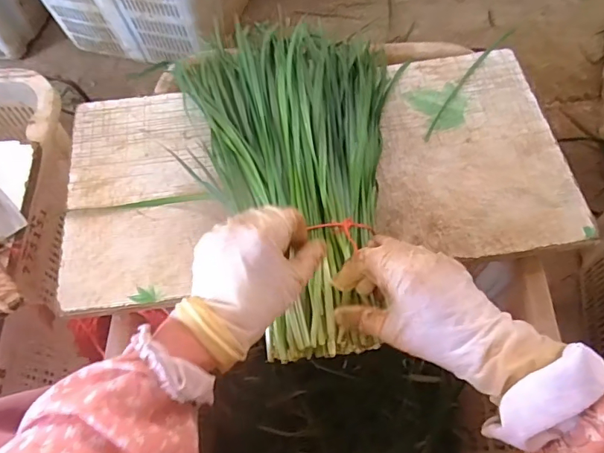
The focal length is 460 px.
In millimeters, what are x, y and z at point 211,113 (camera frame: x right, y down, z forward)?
(-113, -140, 568)

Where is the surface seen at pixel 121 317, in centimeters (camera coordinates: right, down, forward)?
(-20.3, 10.2, 51.0)

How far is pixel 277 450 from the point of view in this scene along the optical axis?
710 mm

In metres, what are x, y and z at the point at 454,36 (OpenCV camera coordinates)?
(0.402, -0.500, 1.217)

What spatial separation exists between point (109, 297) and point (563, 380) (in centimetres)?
42.6

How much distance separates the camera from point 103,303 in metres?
0.490

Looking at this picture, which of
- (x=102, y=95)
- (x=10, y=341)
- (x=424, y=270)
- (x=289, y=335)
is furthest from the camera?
(x=102, y=95)

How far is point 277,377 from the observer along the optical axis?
0.776m

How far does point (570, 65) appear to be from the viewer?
1.193m

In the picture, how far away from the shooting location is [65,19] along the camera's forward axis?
1.141 meters

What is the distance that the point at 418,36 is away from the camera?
4.027ft

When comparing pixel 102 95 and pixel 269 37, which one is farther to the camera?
pixel 102 95

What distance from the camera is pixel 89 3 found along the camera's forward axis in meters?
1.065

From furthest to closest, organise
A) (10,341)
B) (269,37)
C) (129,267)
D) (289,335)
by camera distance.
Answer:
(269,37) → (10,341) → (129,267) → (289,335)

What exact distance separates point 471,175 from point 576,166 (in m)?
0.647

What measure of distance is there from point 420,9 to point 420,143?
0.832m

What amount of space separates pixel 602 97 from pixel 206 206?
1017 millimetres

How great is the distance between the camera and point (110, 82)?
1208 mm

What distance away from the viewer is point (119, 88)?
1.198 m

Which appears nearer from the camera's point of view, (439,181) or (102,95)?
(439,181)

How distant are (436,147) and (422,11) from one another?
82.9 centimetres

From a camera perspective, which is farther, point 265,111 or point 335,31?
point 335,31

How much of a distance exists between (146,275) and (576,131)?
101.8 centimetres
